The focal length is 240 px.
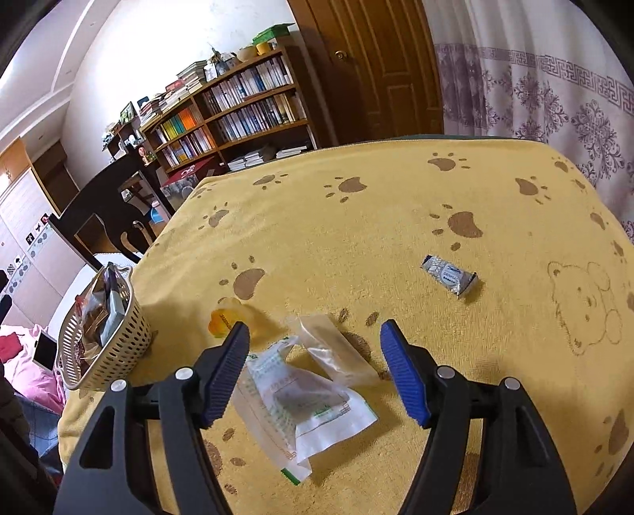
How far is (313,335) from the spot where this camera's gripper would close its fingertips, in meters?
0.044

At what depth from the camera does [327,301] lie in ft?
0.723

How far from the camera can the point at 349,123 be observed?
1521 millimetres

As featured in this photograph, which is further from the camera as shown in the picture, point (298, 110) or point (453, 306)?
point (298, 110)

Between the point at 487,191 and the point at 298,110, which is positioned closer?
the point at 487,191

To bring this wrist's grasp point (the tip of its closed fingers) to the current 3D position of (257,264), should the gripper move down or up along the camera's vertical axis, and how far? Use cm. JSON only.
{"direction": "up", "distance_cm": 3.2}

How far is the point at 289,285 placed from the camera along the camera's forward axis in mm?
248

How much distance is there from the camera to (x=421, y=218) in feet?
0.829

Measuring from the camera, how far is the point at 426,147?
1.165 ft

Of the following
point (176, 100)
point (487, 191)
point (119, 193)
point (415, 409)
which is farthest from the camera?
point (176, 100)

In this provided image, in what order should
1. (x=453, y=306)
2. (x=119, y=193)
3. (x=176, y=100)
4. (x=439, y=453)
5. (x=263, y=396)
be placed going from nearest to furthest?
(x=439, y=453), (x=263, y=396), (x=453, y=306), (x=119, y=193), (x=176, y=100)

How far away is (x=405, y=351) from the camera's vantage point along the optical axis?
0.284 ft

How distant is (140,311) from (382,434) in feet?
0.897

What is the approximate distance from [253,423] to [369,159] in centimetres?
38.8

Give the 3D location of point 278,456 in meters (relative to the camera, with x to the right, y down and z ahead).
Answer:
(-0.025, 0.136, 0.128)

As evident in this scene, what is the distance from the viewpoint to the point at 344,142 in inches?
64.87

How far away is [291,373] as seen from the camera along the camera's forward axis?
0.149m

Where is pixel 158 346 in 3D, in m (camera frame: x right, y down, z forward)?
(-0.189, 0.103, 0.238)

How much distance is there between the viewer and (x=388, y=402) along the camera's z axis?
0.479ft

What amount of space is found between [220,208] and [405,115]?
4.932 feet

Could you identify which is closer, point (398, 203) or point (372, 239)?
point (372, 239)

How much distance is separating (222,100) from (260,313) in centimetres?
181.4

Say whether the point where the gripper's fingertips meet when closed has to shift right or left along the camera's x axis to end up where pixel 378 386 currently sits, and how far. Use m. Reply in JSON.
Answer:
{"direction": "right", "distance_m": 0.045}

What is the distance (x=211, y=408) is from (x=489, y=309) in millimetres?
203

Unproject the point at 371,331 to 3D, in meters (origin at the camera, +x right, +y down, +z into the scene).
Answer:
(0.045, 0.057, 0.188)

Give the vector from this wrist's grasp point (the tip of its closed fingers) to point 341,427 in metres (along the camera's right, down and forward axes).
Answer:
(0.016, 0.074, 0.006)

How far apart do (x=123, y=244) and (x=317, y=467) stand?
87.1 centimetres
